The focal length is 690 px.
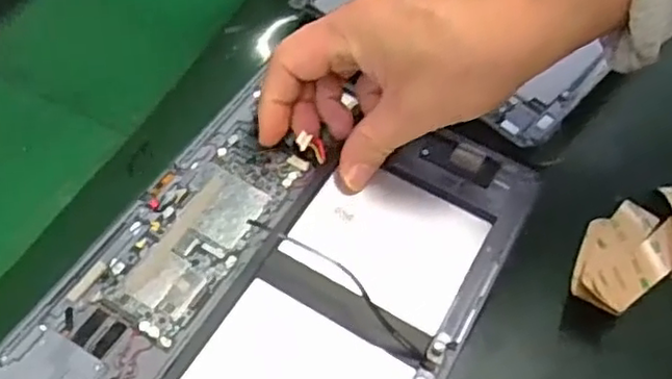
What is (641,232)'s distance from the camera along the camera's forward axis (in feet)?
1.269

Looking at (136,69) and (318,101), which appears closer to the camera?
(318,101)

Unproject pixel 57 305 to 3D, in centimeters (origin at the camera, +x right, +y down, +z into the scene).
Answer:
(-12.2, 5.1, 29.3)

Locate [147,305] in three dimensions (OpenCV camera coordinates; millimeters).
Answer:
(-84, 51, 299)

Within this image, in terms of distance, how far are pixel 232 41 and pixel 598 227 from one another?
241 millimetres

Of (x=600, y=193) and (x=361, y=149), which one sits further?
(x=600, y=193)

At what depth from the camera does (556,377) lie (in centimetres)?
33.9

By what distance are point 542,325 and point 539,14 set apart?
15.2 cm

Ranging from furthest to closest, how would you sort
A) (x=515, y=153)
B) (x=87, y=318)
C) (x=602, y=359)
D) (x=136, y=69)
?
(x=136, y=69) → (x=515, y=153) → (x=602, y=359) → (x=87, y=318)

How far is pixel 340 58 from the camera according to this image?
32.5 cm

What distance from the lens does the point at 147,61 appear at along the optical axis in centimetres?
43.4

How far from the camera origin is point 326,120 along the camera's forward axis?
37.0 centimetres

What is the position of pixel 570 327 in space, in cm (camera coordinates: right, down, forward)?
(11.6, 6.9, 35.1)

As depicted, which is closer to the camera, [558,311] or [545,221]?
[558,311]

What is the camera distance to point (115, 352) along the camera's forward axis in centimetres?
28.5

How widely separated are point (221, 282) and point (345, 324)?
0.060 meters

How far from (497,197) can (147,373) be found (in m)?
0.196

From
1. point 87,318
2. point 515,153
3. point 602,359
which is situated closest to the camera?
point 87,318

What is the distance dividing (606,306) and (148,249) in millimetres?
226

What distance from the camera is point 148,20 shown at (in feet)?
1.500

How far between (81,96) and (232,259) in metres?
0.169

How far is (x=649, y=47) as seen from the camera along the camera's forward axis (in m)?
0.302

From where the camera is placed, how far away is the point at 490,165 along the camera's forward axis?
376 mm
